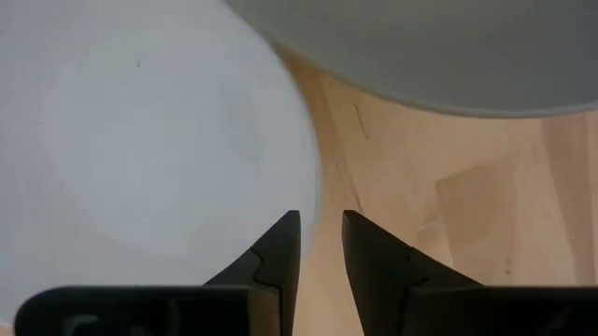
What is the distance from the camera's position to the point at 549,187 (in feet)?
0.61

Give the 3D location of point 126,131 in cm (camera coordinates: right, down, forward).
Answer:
(-9.4, -2.2, 16.6)

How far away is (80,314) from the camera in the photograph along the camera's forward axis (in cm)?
3.5

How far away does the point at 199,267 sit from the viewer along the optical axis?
185 mm

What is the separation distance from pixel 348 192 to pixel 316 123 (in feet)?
0.15

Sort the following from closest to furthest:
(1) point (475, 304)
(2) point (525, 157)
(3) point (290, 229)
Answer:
(1) point (475, 304), (3) point (290, 229), (2) point (525, 157)

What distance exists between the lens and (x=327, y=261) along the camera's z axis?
19.5 cm

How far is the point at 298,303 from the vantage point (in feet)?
0.67

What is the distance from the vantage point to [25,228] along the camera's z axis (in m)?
0.18

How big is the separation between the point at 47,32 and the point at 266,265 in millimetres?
168

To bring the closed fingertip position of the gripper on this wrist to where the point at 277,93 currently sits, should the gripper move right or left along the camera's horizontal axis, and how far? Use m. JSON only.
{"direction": "left", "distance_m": 0.021}

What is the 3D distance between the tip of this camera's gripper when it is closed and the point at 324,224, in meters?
0.08

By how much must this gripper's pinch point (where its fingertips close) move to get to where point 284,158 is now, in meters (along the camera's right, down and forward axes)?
(-0.018, -0.025, 0.062)

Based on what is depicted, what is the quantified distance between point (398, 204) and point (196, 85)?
5.33 inches

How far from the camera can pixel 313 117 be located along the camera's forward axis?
0.17 metres

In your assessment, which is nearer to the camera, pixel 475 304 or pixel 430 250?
pixel 475 304

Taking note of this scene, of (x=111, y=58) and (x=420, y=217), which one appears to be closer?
(x=111, y=58)

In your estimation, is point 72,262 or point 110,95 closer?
point 110,95

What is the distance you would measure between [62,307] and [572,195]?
0.25 meters

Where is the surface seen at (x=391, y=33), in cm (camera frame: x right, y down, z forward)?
(4.8, -7.0, 15.3)

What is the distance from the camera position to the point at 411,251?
0.07m

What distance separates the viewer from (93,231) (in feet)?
0.59

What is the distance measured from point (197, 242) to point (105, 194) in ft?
0.20

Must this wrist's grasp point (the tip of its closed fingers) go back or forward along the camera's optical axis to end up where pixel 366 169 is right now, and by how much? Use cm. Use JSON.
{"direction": "forward", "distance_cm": 6.9}

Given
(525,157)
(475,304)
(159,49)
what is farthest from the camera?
(525,157)

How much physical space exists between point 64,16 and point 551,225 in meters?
0.31

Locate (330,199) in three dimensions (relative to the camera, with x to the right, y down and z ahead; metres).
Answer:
(0.020, 0.017, 0.182)
